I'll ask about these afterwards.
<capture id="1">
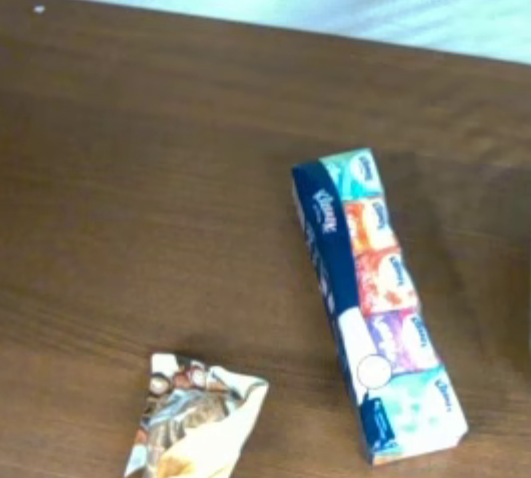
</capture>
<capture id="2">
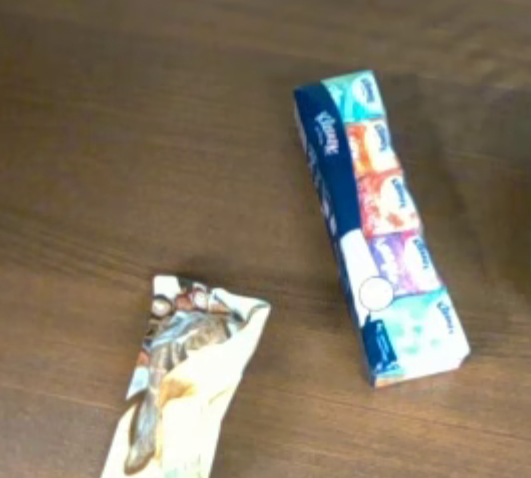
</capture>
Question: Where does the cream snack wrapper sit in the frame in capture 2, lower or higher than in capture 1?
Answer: Higher

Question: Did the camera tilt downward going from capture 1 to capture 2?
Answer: Yes

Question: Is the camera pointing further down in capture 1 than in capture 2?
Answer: No

